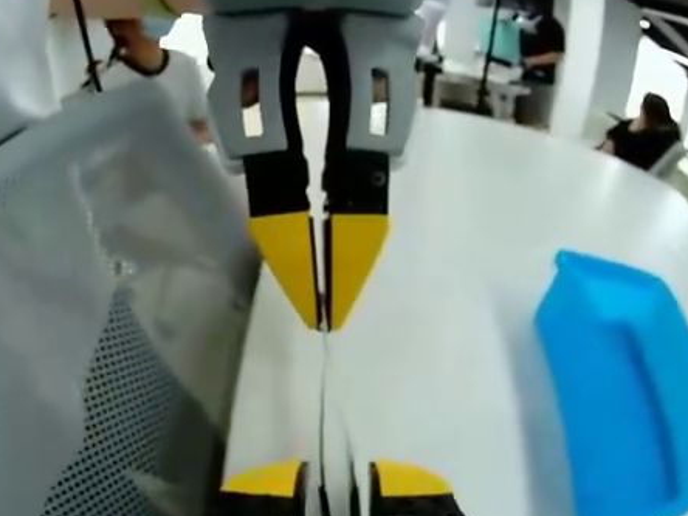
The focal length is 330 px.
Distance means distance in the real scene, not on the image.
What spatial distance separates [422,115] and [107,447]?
680mm

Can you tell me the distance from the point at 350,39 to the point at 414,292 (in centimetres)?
16.3

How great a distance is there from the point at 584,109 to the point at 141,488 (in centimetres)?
419.6

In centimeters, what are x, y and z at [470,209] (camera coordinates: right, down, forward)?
(12.7, -5.1, 31.4)

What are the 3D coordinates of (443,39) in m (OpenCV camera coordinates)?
(1.216, -2.721, 3.247)

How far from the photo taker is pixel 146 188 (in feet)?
0.570

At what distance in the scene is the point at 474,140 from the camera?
514 millimetres

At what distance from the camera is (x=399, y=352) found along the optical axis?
181 millimetres

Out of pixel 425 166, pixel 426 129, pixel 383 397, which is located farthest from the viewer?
pixel 426 129

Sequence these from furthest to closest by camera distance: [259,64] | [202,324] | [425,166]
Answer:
[425,166] → [202,324] → [259,64]

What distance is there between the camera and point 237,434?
137 mm

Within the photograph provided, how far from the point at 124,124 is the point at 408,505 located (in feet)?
0.761

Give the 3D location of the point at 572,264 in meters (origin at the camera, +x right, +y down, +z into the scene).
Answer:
(0.148, -0.001, 0.177)

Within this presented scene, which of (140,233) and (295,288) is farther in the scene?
(140,233)

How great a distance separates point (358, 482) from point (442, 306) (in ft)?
0.414

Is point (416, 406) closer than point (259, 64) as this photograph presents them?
No

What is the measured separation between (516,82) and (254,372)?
2.400 meters

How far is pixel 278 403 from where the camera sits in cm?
15.3

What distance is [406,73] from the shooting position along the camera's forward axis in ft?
0.359

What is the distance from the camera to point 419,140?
1.556ft

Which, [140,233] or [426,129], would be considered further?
[426,129]

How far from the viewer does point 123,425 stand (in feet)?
0.380

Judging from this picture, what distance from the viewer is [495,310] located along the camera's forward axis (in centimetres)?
20.9
